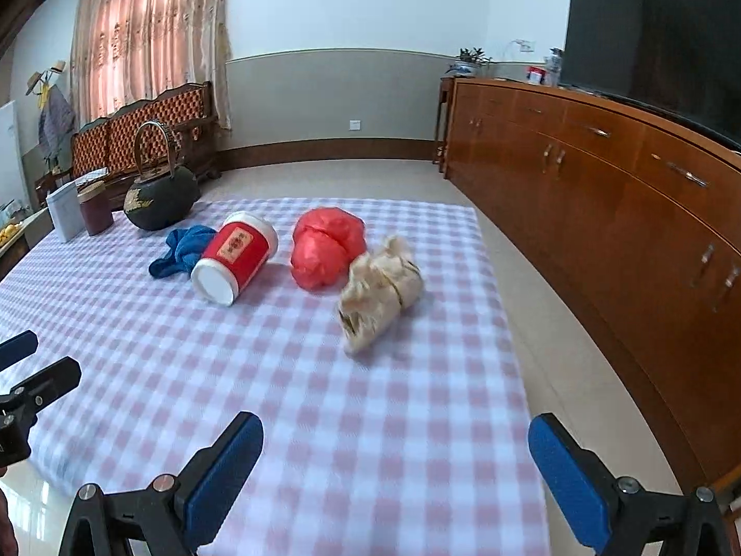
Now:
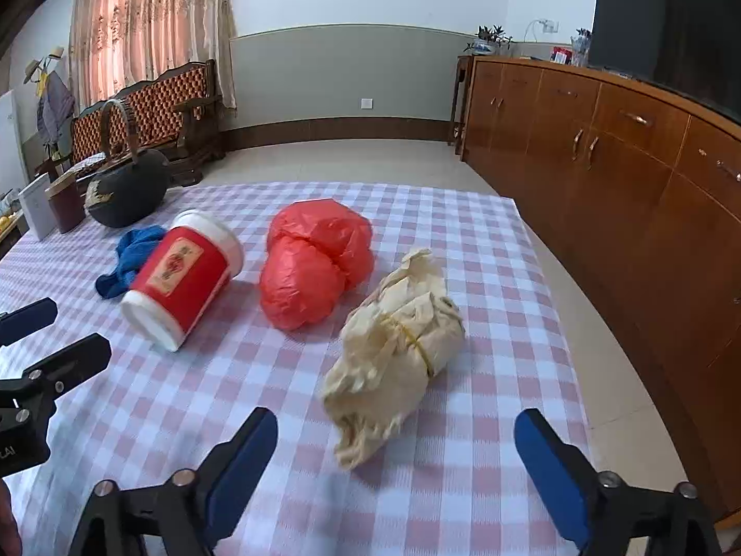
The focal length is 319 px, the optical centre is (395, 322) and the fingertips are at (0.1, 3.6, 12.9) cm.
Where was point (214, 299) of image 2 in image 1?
[257, 271]
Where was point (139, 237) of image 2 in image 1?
[191, 231]
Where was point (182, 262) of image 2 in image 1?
[240, 243]
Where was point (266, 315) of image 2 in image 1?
[295, 280]
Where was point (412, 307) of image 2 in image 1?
[389, 264]
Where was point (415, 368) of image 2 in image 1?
[391, 296]
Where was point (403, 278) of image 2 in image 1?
[384, 253]
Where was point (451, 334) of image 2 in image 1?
[413, 280]
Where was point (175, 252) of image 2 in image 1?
[234, 236]
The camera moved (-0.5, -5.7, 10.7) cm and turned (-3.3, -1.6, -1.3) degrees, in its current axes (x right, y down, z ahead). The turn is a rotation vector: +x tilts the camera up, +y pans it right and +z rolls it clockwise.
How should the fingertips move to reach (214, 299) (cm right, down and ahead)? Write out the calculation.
Match in image 1: (257, 271)
Lens distortion: too large to triangulate
Depth ≈ 21.7 cm
Right of the camera ≈ -13.9 cm
Down from the camera ≈ -1.8 cm
Offset = (right, down, depth) - fingertips = (-13.9, -1.8, 21.7) - (0.1, 3.6, 12.9) = (-14.0, -5.4, 8.8) cm
If I closed now, would that point be between the fingertips? no
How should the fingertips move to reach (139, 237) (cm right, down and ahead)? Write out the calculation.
Match in image 1: (191, 231)
Lens distortion: too large to triangulate
Depth ≈ 21.0 cm
Right of the camera ≈ -23.0 cm
Down from the camera ≈ -7.6 cm
Offset = (right, down, depth) - fingertips = (-23.0, -7.6, 21.0) - (0.1, 3.6, 12.9) = (-23.1, -11.2, 8.1) cm
If I closed now, would that point be between the fingertips? no
